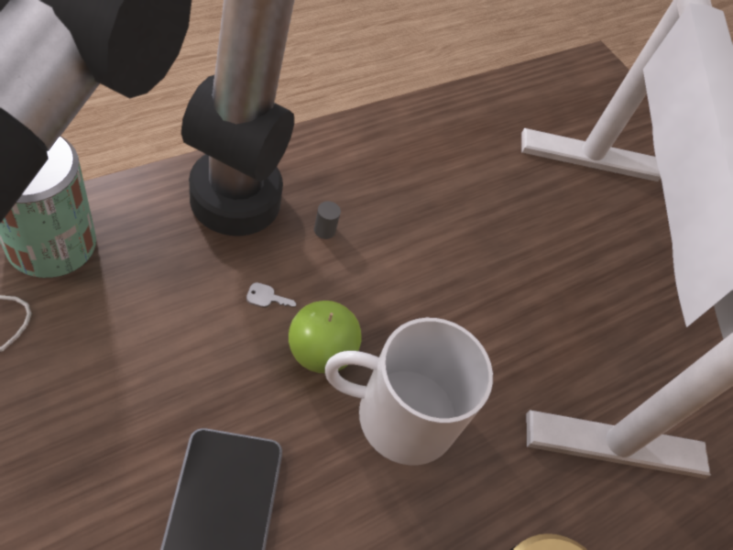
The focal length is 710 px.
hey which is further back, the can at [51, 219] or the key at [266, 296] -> key
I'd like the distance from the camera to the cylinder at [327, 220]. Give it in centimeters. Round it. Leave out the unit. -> 66
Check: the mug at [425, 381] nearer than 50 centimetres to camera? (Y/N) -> N
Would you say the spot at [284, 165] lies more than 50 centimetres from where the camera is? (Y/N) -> Y
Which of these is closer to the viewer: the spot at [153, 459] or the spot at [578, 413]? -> spot at [153, 459]
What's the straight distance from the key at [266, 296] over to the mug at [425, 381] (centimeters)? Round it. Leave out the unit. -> 16
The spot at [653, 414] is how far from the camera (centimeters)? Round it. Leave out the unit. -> 54
